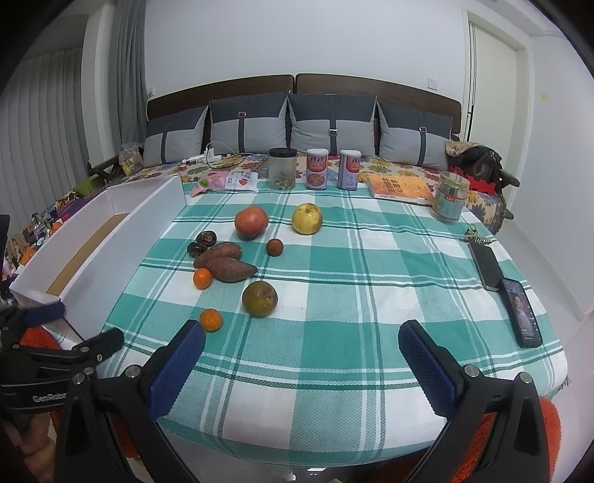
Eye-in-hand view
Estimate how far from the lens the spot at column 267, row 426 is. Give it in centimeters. The spot at column 267, row 426 sits about 18.9 cm away.
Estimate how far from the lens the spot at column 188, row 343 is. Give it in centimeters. The spot at column 188, row 343 sits about 9.1 cm away.
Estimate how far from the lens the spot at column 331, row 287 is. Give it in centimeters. The spot at column 331, row 287 sits about 35.6 cm away.
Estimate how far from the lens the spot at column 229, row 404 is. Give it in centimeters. The spot at column 229, row 404 sits about 20.6 cm away.
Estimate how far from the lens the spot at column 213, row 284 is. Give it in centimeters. The spot at column 213, row 284 sits about 35.7 cm away.
